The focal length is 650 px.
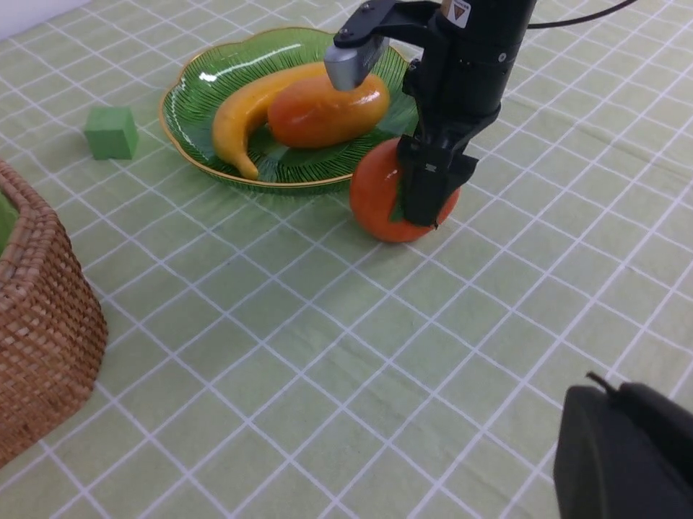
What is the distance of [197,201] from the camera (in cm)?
57.7

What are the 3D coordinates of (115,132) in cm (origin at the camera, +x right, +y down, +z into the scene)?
(-20.8, -11.4, 59.4)

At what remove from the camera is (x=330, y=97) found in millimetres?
565

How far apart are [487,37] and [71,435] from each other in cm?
35.7

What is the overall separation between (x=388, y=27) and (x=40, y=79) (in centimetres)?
47.7

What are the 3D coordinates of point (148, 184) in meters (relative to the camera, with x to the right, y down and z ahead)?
(-0.179, -0.068, 0.595)

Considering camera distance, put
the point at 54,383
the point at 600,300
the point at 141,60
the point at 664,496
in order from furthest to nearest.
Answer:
1. the point at 141,60
2. the point at 600,300
3. the point at 54,383
4. the point at 664,496

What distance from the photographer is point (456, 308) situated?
493mm

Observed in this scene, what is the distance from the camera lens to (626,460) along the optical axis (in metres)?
0.092

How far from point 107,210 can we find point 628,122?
1.656ft

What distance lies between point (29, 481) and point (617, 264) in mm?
448

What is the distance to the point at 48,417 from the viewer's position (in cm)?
41.6

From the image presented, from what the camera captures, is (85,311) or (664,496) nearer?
(664,496)

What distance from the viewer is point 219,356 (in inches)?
18.15

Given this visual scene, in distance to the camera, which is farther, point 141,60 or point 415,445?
point 141,60

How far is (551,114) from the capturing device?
666 millimetres

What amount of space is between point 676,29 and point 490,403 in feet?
1.940

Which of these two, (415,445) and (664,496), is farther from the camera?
(415,445)

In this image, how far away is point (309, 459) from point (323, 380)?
0.059 metres

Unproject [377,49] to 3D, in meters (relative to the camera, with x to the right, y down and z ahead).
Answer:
(0.021, -0.140, 0.435)

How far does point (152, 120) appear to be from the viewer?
0.665 m

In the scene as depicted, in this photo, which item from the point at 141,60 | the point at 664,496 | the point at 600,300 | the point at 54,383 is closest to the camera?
the point at 664,496

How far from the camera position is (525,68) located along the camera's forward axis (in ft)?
2.376
